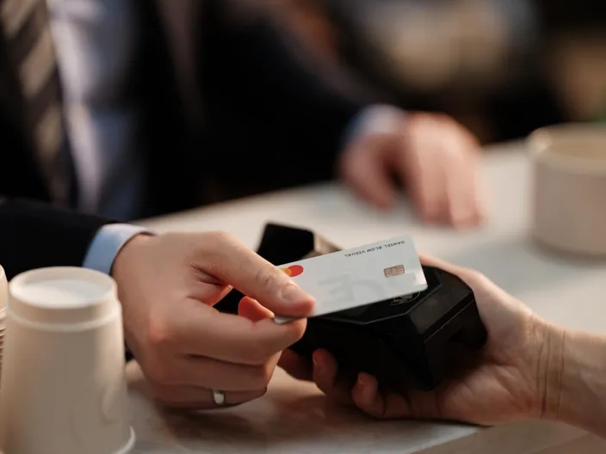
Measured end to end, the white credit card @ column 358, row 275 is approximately 8.5 cm.
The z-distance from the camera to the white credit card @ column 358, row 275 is 68.1 cm.
